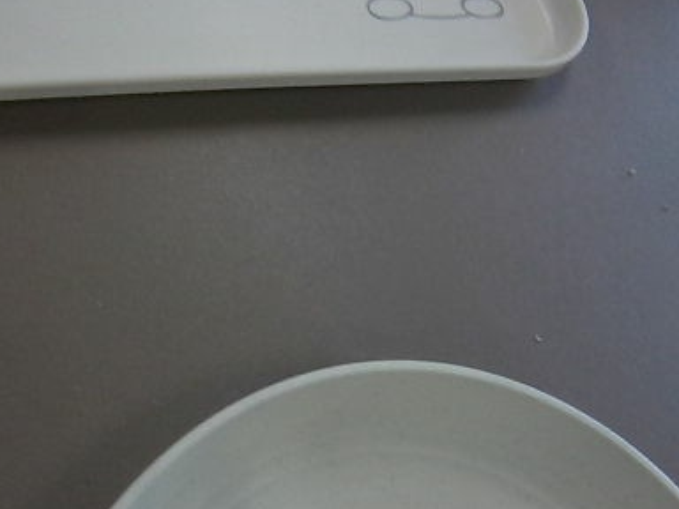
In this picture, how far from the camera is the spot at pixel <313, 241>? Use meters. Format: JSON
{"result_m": 0.270}
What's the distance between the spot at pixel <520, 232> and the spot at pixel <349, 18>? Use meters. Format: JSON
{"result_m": 0.105}
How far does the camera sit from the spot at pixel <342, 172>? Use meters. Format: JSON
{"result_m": 0.286}
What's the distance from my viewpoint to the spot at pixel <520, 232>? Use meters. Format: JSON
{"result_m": 0.294}
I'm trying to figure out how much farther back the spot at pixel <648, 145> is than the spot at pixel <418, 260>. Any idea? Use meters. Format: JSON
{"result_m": 0.054}
